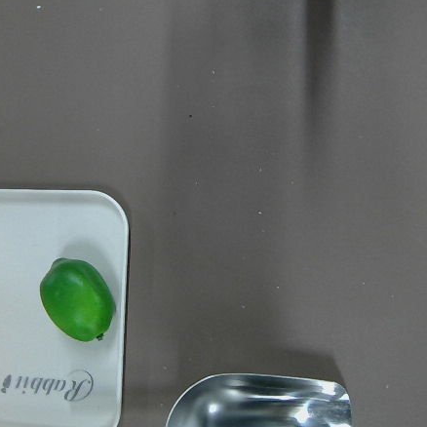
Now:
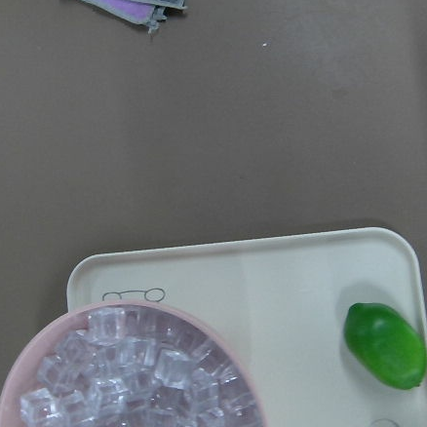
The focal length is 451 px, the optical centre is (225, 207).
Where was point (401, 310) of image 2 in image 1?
[108, 270]
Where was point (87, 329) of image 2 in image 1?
out of view
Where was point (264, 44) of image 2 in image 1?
[38, 6]
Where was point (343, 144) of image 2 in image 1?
[91, 111]
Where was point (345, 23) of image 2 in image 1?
out of view
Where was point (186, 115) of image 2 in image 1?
out of view
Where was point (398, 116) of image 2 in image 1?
[142, 91]
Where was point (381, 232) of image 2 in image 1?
[104, 197]
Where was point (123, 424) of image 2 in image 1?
out of view
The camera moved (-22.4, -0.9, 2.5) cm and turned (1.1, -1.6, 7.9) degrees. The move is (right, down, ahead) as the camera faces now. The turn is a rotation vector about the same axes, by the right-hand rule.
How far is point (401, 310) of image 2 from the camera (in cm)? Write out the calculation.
In image 1: (108, 270)
Lens distortion: small
Without the rotation = (108, 270) rotated by (-1.1, 1.6, -7.9) degrees = (131, 293)
Parallax in x = 131 - 401 = -270 px
Pixels from centre = 131 - 225 = -94 px
Depth = (focal length · move right - pixels from centre · move ahead) / parallax = (451 · (-22.4) - (-94) · 2.5) / (-270) = (-10102.4 - (-235)) / (-270) = -9867.4 / (-270) = 36.5 cm
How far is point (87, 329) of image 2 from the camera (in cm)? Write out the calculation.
In image 1: out of view, so can't triangulate
Estimated depth ≈ 34.0 cm
